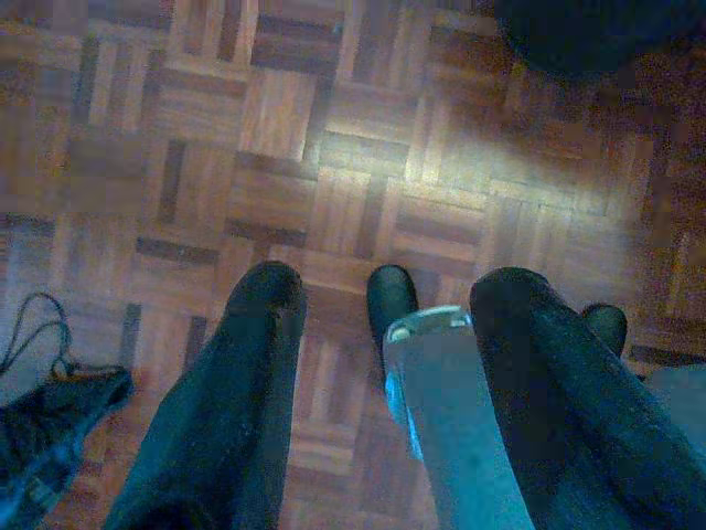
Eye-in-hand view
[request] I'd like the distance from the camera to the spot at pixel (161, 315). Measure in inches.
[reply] 26.3 in or so.
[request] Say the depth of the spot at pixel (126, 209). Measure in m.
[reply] Close to 0.663 m.
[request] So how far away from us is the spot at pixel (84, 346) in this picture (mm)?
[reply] Depth: 674 mm.
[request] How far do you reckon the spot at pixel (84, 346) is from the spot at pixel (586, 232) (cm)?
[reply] I'd say 76.6 cm.
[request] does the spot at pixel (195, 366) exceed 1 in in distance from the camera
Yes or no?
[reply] yes
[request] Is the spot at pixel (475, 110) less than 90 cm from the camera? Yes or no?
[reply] yes
